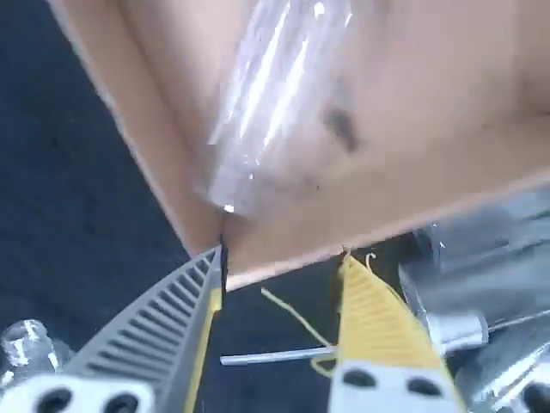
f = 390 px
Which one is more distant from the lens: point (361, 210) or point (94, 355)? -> Point (361, 210).
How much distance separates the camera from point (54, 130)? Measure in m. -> Roughly 0.181 meters.
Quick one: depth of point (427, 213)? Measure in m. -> Roughly 0.140 meters.
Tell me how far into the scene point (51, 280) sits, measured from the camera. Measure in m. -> Roughly 0.212 meters.
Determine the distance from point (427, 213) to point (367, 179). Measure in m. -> Roughly 0.043 meters.
